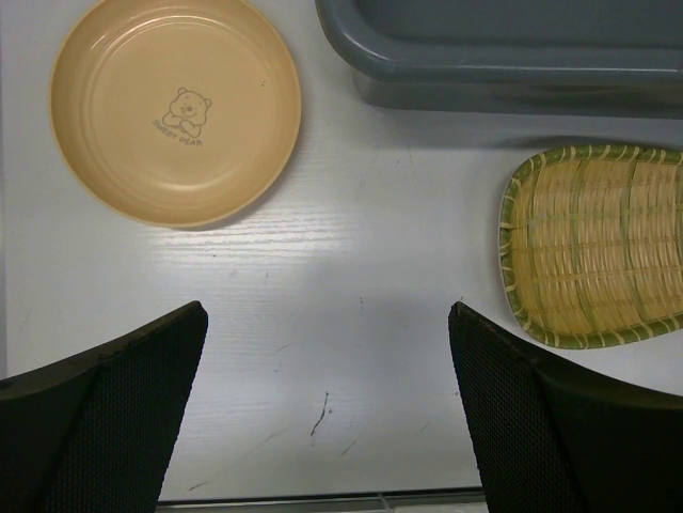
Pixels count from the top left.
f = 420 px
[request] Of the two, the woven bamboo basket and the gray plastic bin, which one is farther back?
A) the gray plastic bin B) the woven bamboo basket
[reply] B) the woven bamboo basket
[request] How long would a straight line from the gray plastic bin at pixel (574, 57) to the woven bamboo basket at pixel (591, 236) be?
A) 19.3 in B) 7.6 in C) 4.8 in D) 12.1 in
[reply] B) 7.6 in
